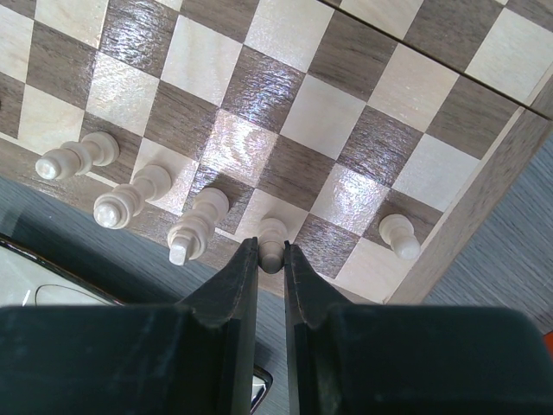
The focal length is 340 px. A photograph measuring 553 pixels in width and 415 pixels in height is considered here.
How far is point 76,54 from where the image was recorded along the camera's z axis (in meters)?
0.156

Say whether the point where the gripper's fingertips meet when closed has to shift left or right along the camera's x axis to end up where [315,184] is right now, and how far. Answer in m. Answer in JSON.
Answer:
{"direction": "right", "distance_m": 0.022}

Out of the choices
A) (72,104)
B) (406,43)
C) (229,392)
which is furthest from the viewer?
(72,104)

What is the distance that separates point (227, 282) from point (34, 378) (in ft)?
0.220

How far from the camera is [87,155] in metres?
0.149

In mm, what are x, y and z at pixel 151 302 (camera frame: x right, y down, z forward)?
(-88, 66, 235)

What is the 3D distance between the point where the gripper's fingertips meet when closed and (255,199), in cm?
3.5

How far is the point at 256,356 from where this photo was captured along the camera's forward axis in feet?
0.808

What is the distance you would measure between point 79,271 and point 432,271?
8.89 inches

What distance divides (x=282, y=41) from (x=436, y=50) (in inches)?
2.62

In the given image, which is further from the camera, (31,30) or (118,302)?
(118,302)

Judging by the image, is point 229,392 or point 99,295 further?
point 99,295

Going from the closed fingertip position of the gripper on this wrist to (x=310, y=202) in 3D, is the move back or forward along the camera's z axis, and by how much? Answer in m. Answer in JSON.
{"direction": "forward", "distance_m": 0.024}

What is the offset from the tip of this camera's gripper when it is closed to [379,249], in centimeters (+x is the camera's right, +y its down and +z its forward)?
(5.7, 0.5, 3.1)

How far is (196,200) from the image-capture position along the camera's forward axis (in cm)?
16.5

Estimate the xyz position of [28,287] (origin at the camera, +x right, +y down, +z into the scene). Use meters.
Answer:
(-0.165, 0.053, 0.222)

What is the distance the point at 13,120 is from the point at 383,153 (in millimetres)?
186

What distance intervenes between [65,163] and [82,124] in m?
0.040

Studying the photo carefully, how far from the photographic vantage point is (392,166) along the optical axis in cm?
16.3

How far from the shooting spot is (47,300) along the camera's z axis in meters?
0.227

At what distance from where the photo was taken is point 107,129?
16.8 cm

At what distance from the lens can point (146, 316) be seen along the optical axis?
0.033m

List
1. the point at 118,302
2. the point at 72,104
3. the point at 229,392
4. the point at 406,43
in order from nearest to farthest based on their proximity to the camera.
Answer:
the point at 229,392 → the point at 406,43 → the point at 72,104 → the point at 118,302

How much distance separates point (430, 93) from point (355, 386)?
149 millimetres

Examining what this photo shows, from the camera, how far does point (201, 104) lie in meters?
0.160

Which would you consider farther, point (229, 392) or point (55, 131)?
point (55, 131)

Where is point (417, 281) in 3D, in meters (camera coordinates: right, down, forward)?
(0.077, 0.041, 0.185)
